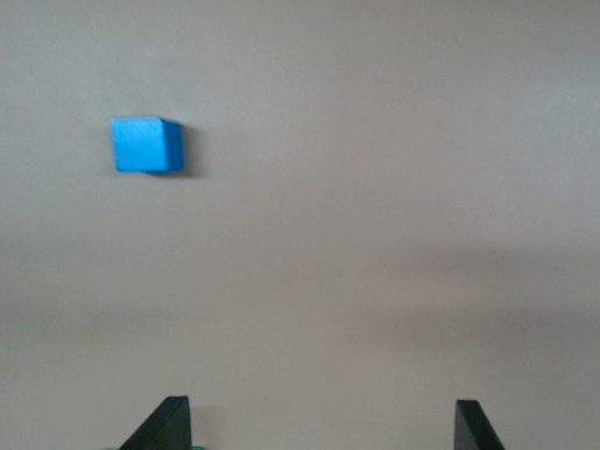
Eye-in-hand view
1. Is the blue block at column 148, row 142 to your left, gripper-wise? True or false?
True.
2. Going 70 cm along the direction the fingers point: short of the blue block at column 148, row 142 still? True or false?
False.
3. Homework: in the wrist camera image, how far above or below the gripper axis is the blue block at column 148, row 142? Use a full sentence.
According to the wrist camera, the blue block at column 148, row 142 sits relative to the claw's center line at 12.6 cm up.
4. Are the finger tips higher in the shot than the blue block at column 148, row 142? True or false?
False.
